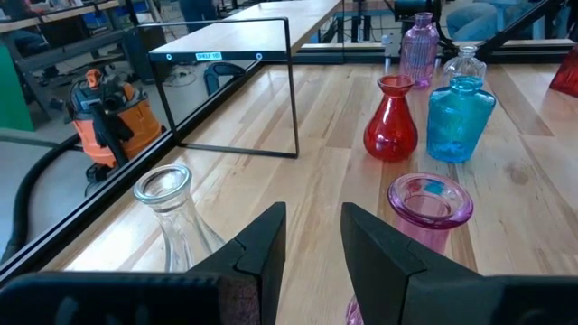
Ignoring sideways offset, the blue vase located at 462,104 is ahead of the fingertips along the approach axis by 0.24 metres.
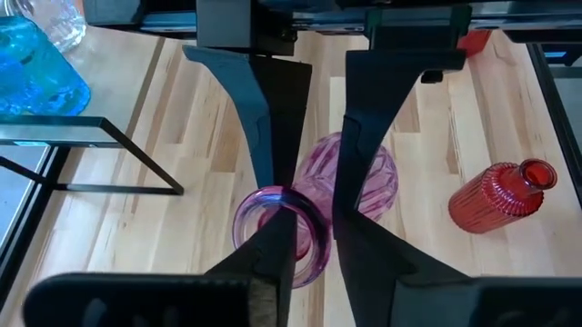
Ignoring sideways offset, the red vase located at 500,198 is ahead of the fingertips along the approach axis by 0.16 metres.
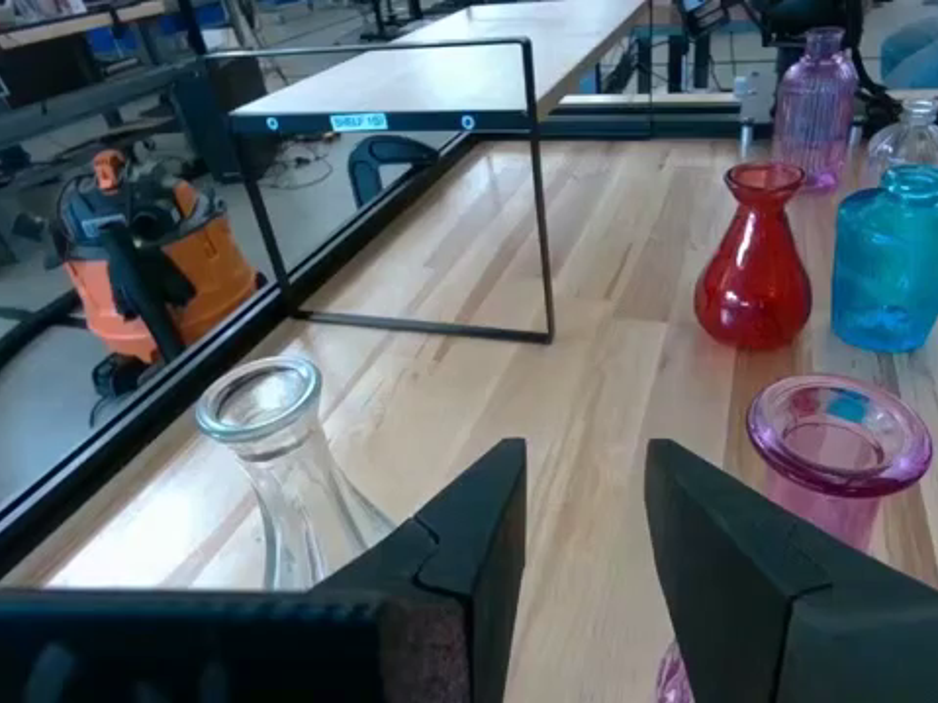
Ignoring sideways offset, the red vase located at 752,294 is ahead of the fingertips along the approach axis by 0.26 metres.
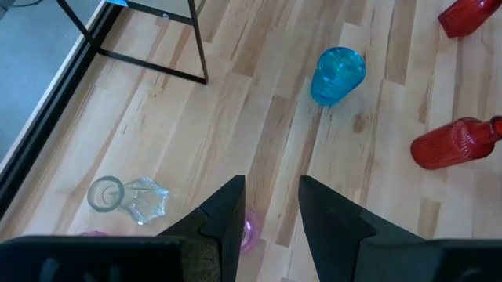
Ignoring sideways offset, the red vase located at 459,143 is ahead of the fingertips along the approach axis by 0.22 metres.
